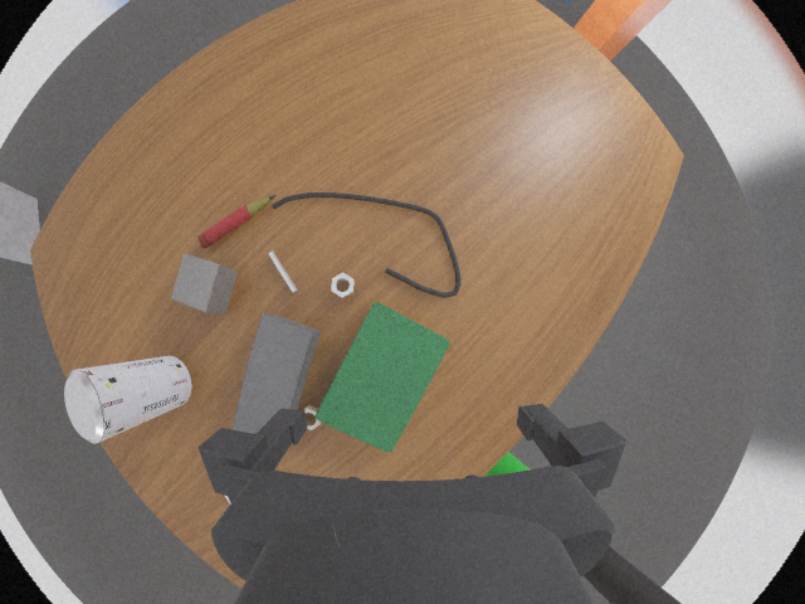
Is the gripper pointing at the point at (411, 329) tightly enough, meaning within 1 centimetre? no
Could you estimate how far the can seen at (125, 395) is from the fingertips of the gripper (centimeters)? 20.3
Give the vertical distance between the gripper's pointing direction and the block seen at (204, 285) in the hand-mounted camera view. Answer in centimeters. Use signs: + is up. 6.8
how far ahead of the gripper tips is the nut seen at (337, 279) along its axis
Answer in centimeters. 12.0
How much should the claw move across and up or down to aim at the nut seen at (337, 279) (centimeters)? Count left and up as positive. 6.5, 6.8
